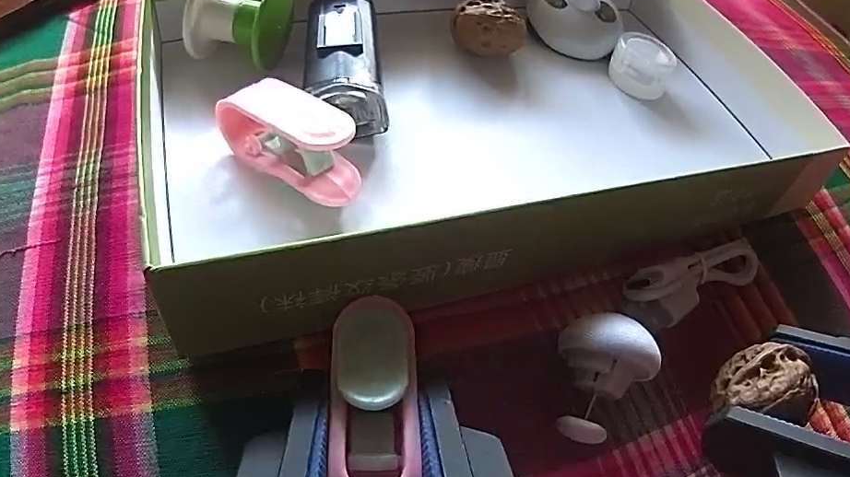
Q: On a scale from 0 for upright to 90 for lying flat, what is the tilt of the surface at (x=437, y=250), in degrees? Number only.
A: 2
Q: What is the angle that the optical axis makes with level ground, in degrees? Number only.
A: 50
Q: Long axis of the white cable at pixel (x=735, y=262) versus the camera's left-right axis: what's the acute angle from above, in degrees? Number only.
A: 17
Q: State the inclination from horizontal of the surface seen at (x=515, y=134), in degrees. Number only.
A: 1
